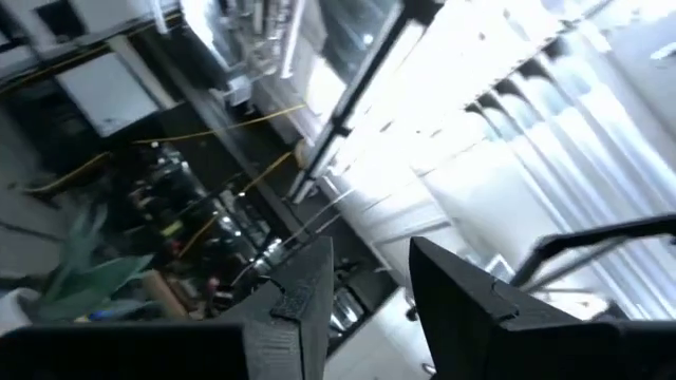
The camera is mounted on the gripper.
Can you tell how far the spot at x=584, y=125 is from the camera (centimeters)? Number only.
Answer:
174
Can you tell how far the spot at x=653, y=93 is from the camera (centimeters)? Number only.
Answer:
146
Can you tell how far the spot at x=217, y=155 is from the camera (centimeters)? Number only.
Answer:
406
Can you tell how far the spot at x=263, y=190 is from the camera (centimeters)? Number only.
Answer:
411
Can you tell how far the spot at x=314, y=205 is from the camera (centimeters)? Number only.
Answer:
422
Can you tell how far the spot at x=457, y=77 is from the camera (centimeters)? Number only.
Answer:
206
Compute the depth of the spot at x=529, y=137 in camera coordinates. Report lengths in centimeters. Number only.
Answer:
201
